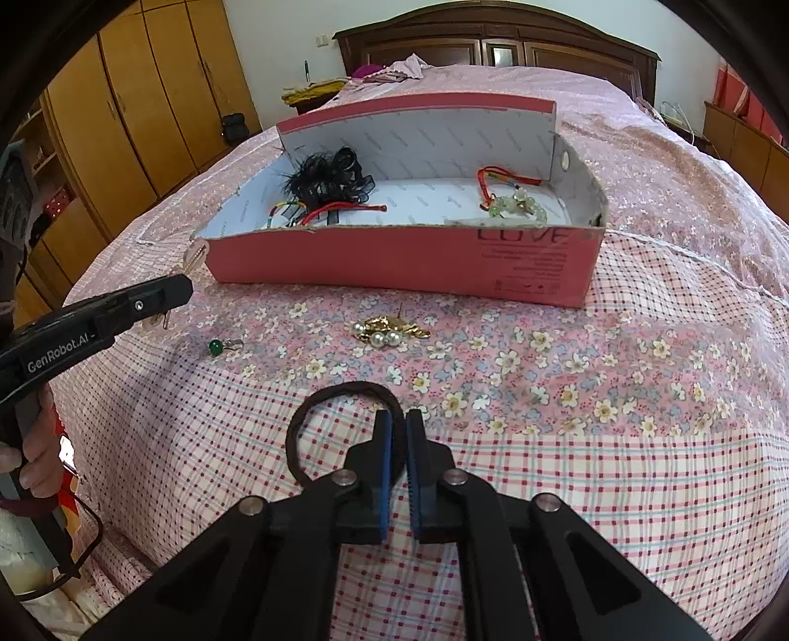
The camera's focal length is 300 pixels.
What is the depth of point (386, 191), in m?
0.255
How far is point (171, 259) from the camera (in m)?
0.273
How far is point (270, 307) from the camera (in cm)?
18.4
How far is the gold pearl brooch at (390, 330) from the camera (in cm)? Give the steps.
True size ≈ 3.4 cm
Opposite edges: (355, 334), (421, 328)
Size in pixels = √((421 - 355)² + (334 - 328)²) = 66 px
Depth = focal length × true size / size in pixels = 300 × 3.4 / 66 = 15.5 cm
